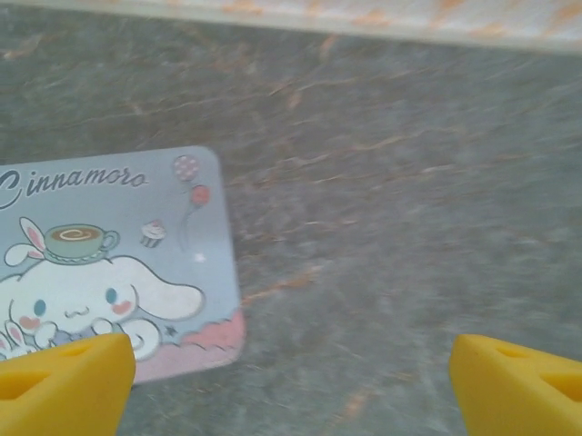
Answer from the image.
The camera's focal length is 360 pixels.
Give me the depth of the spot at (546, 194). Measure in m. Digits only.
0.344
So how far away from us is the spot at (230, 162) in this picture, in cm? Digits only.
30.4
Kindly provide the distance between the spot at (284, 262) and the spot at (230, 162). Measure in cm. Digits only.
9.6
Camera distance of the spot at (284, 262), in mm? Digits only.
286
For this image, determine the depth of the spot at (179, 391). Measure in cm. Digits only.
24.8
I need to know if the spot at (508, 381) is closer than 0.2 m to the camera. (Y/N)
Y
